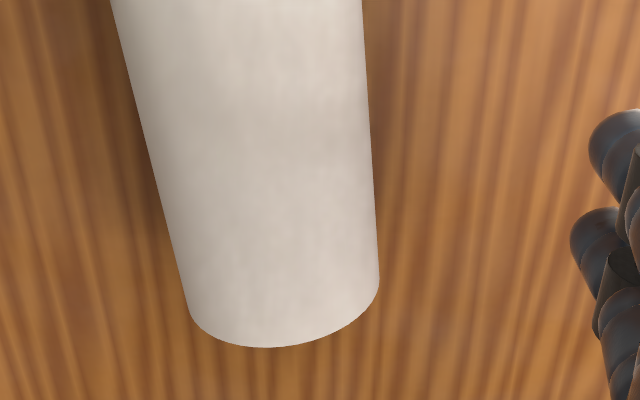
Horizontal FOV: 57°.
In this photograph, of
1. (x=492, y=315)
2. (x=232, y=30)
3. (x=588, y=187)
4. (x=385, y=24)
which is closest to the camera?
(x=232, y=30)

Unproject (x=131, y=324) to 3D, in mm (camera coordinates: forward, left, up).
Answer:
(265, 84, -56)

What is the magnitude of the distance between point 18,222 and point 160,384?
0.101m

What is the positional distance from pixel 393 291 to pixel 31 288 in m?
0.157

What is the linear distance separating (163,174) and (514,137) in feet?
0.451

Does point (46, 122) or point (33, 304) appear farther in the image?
point (33, 304)

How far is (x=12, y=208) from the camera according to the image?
0.774 ft

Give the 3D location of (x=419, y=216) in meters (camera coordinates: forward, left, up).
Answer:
(0.247, -0.041, -0.007)

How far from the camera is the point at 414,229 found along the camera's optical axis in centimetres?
25.0

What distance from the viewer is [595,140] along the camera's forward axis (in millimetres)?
122

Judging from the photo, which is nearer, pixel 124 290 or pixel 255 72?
pixel 255 72

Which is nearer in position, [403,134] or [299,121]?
[299,121]

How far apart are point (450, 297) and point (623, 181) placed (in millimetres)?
165

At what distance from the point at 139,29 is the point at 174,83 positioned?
1.6 centimetres

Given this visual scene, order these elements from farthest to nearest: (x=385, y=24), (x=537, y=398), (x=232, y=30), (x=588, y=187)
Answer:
1. (x=537, y=398)
2. (x=588, y=187)
3. (x=385, y=24)
4. (x=232, y=30)

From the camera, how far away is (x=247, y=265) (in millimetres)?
172

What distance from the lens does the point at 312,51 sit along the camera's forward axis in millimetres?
149

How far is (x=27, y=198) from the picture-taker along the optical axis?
23.4cm

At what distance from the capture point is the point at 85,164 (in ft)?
0.751

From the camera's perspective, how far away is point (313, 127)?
158 millimetres

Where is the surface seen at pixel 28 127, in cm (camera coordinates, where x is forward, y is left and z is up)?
(22.1, 10.9, 2.7)

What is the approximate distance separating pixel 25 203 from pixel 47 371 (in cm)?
8.9

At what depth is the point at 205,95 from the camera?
0.149 meters
